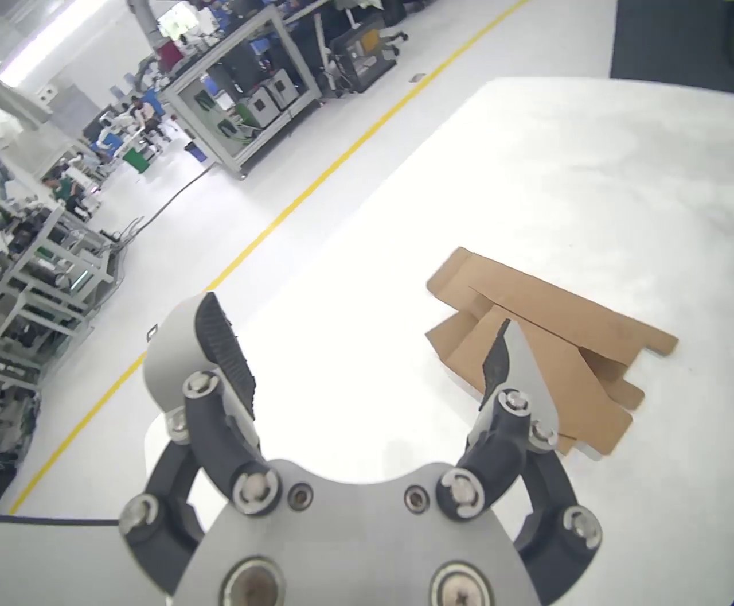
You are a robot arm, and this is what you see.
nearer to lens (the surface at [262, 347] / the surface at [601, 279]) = The surface at [601, 279].
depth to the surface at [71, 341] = 2.78 m.
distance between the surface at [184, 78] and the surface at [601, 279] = 3.05 m.
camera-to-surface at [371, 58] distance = 2.38 m.
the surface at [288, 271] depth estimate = 1.64 m.
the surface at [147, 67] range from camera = 3.11 m.
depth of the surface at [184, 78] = 2.07 m.
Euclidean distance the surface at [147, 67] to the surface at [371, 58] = 2.94 m.
